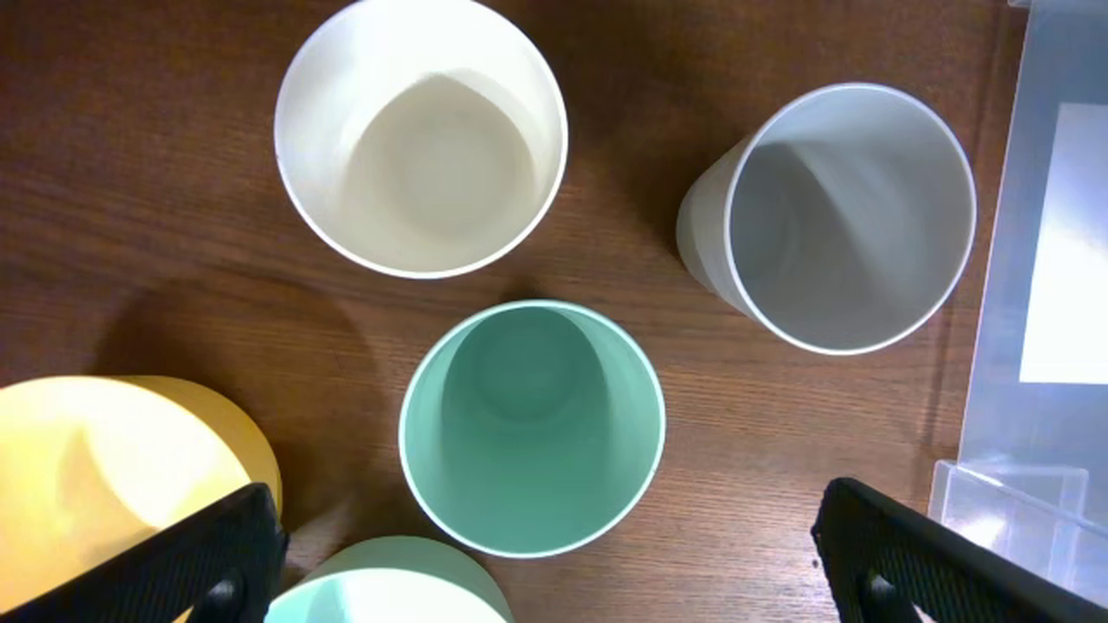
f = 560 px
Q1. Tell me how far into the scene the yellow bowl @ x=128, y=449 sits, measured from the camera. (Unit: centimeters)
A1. 23.6 cm

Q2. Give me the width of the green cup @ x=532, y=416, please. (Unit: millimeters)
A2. 76 mm

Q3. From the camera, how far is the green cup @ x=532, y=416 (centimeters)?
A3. 24.6 cm

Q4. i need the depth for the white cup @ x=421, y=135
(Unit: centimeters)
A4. 22.7 cm

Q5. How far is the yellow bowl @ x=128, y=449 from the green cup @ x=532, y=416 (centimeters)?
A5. 17.2 cm

